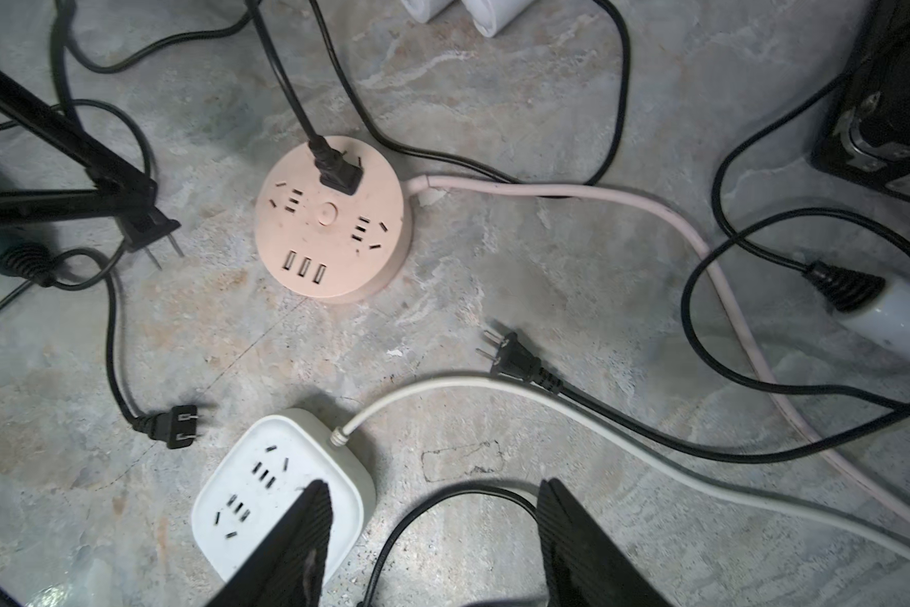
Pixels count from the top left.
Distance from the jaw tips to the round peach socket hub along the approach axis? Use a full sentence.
For the fingertips to be even with the round peach socket hub, the arm must advance 16.6 centimeters.
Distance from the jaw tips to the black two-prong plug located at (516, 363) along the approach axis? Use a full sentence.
For the fingertips to be even with the black two-prong plug located at (516, 363), the arm must advance 12.3 centimeters.
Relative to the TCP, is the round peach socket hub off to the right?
no
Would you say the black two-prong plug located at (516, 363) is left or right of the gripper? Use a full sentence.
To reach the black two-prong plug located at (516, 363), the hand has to go right.
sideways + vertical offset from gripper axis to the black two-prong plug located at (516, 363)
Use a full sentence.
To center the black two-prong plug located at (516, 363) on the tool axis, the gripper moves 5.6 centimeters right and 4.5 centimeters down.
